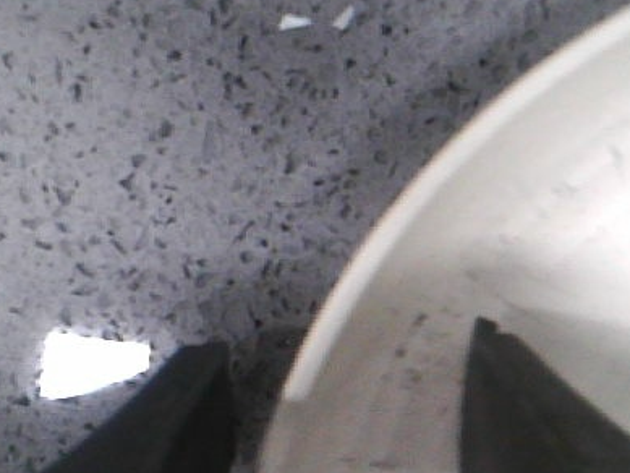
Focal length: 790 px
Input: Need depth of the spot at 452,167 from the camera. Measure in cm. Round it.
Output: about 12cm
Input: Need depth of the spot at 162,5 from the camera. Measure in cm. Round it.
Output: about 13cm
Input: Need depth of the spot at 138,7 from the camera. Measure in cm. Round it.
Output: about 13cm
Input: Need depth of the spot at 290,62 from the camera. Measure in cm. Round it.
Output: about 13cm
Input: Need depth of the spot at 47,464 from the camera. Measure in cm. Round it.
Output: about 13cm
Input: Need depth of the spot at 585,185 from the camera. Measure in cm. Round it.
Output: about 13cm
